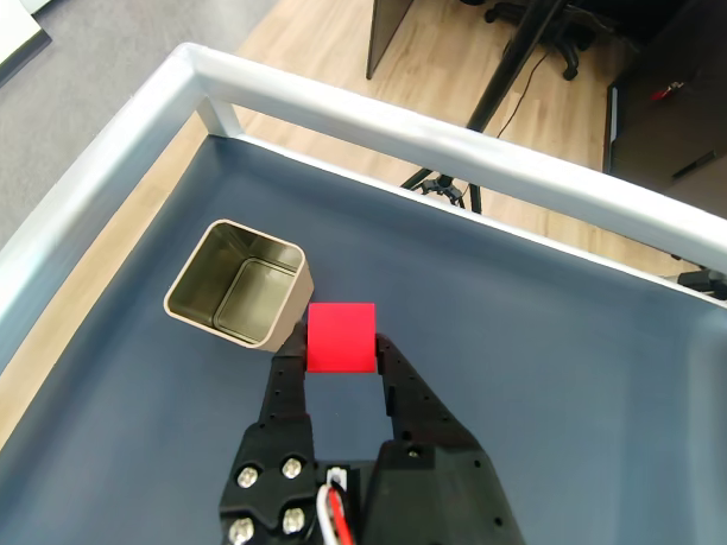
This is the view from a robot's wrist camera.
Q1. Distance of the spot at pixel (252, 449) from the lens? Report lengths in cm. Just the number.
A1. 7.9

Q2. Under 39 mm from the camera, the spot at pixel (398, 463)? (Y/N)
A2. N

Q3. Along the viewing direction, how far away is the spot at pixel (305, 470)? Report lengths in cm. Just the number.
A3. 7.5

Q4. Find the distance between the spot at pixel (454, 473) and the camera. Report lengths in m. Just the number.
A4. 0.075

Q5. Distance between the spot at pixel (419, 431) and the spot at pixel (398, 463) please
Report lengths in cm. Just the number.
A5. 1.3

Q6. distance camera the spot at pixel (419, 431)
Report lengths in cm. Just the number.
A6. 8.6

